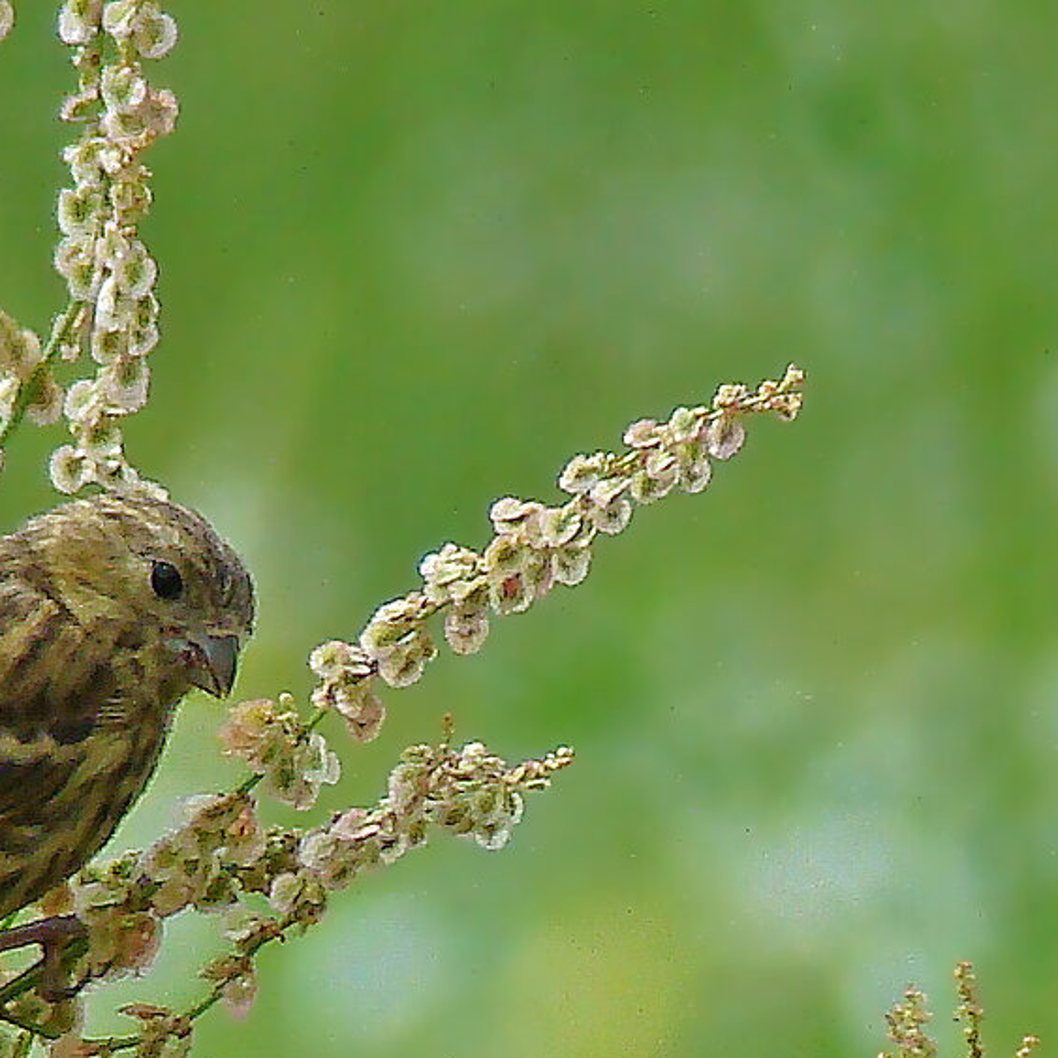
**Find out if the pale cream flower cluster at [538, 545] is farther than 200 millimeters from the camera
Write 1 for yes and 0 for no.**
1

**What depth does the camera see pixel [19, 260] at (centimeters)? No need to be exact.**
58 centimeters

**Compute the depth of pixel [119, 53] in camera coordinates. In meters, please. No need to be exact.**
0.37 meters

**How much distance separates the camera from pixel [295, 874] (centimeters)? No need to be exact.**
35 centimeters

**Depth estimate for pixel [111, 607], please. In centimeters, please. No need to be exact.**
45 centimeters

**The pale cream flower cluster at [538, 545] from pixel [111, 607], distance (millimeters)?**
113 millimeters

